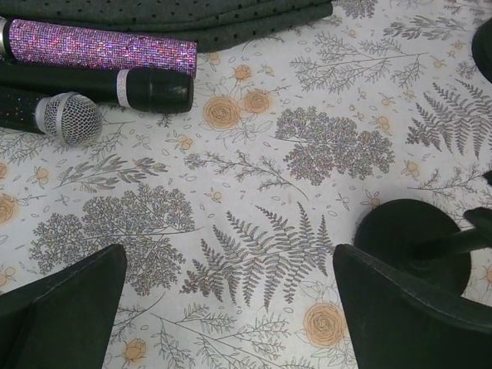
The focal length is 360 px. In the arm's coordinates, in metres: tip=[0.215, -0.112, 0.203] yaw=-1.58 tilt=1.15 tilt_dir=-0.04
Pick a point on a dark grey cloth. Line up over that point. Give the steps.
Dark grey cloth: at (219, 24)
Where the gripper would land: (217, 278)
Gap right in the picture ≈ -0.004 m
Gap up in the picture ≈ 0.273 m
Picture right, in the arm's axes = (cos(yaw), sin(yaw)) = (cos(-1.58), sin(-1.58)) = (-0.009, -1.000)
Picture up, in the arm's axes = (-sin(yaw), cos(yaw)) = (1.000, -0.009)
Move = gap right × picture right + gap up × picture up = -0.004 × (-0.009, -1.000) + 0.273 × (1.000, -0.009) = (0.273, 0.002) m
Goal = tip + move = (0.215, -0.112) + (0.273, 0.002) = (0.488, -0.110) m
Length of the move = √(0.273² + 0.002²) = 0.273 m
Lined up before the move (within 0.02 m)? 0.273 ≥ 0.02, so no
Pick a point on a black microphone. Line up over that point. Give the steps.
Black microphone: at (146, 89)
Where the gripper would land: (217, 278)
Gap right in the picture ≈ -0.073 m
Gap up in the picture ≈ 0.173 m
Picture right, in the arm's axes = (cos(yaw), sin(yaw)) = (cos(-1.58), sin(-1.58)) = (-0.009, -1.000)
Picture up, in the arm's axes = (-sin(yaw), cos(yaw)) = (1.000, -0.009)
Move = gap right × picture right + gap up × picture up = -0.073 × (-0.009, -1.000) + 0.173 × (1.000, -0.009) = (0.174, 0.071) m
Goal = tip + move = (0.215, -0.112) + (0.174, 0.071) = (0.389, -0.041) m
Length of the move = √(0.174² + 0.071²) = 0.188 m
Lined up before the move (within 0.02 m)? 0.188 ≥ 0.02, so no
